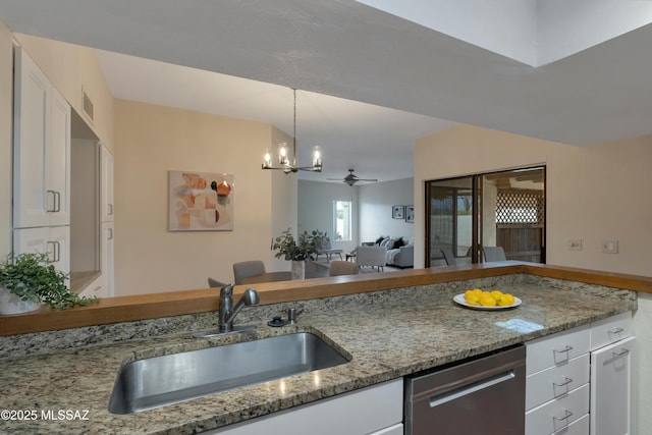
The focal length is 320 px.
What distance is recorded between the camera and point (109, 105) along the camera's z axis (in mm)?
3275

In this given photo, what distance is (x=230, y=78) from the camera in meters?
3.01

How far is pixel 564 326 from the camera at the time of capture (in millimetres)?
1408

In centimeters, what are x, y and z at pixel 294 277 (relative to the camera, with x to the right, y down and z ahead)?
(-27, 53, 281)

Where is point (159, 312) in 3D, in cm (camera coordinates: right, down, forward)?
(-64, 36, 124)

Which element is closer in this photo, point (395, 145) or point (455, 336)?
point (455, 336)

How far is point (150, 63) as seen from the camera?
8.94 ft

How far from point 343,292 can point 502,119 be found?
166 cm

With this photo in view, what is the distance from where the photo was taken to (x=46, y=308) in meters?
1.10

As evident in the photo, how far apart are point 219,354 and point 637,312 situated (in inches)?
85.1

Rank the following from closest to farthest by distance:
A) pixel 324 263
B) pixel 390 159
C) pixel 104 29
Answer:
pixel 104 29
pixel 390 159
pixel 324 263

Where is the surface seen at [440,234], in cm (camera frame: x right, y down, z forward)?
(175, 26, 491)

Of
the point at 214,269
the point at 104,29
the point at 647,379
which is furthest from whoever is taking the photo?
the point at 214,269

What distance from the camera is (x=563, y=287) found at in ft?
6.69

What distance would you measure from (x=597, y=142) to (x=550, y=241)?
1.12m

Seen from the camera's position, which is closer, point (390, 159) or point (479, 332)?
point (479, 332)

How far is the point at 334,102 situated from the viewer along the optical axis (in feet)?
11.6

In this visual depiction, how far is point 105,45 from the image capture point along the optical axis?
1280mm

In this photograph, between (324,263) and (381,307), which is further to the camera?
(324,263)

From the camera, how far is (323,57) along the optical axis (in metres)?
1.35

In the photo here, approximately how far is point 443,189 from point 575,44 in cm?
365

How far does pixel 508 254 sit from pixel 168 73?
4332 millimetres

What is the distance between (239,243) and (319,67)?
123 inches
